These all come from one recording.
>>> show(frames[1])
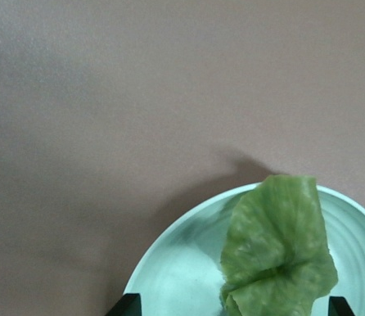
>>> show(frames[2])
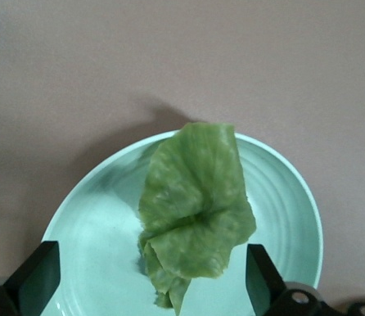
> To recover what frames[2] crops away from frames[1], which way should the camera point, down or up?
up
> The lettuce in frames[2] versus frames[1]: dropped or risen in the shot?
risen
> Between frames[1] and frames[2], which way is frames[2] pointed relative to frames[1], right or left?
right
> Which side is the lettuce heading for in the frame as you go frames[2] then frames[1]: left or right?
right
